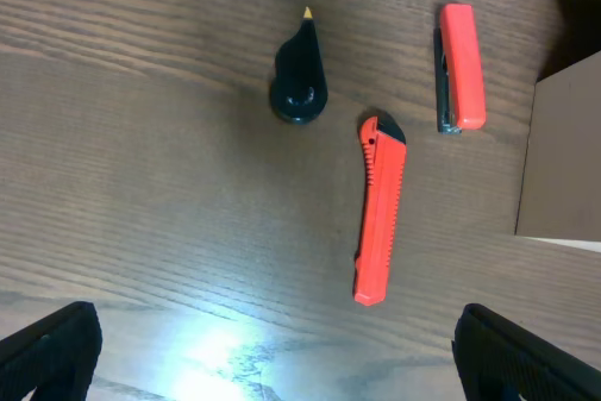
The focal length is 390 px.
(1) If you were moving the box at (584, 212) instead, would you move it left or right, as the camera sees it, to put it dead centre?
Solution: left
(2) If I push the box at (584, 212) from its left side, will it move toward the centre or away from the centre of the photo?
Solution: away from the centre
